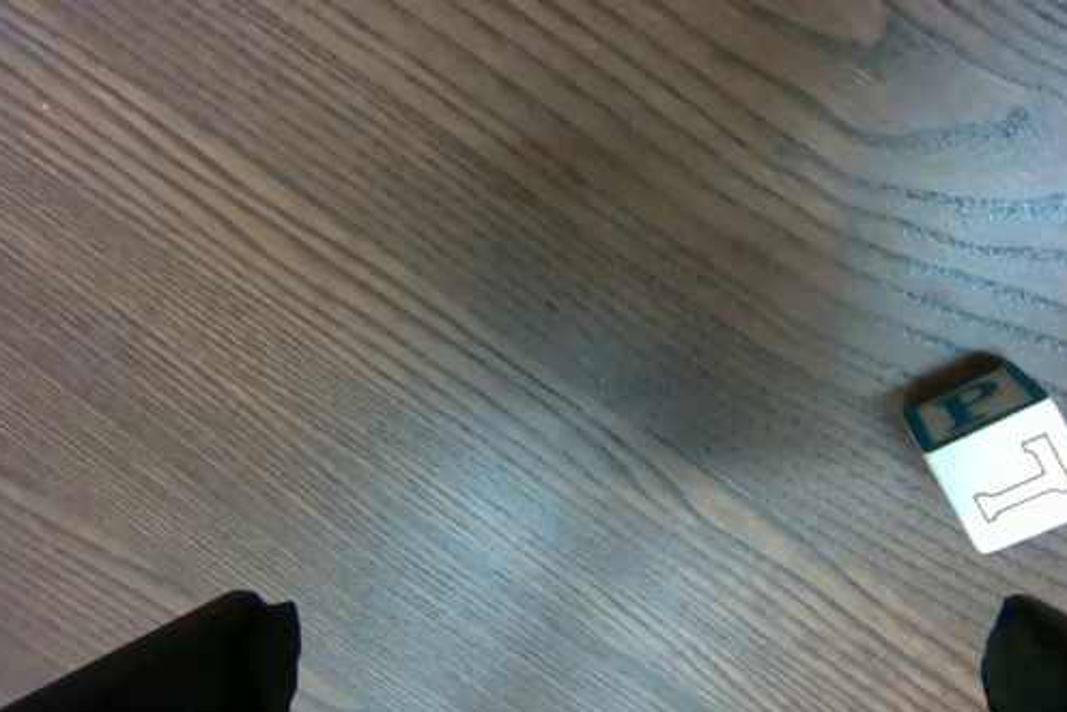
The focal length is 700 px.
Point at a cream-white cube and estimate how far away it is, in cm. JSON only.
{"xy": [990, 433], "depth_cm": 15.6}
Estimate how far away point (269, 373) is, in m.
0.225
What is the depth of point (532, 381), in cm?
20.8
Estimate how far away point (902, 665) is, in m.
0.214
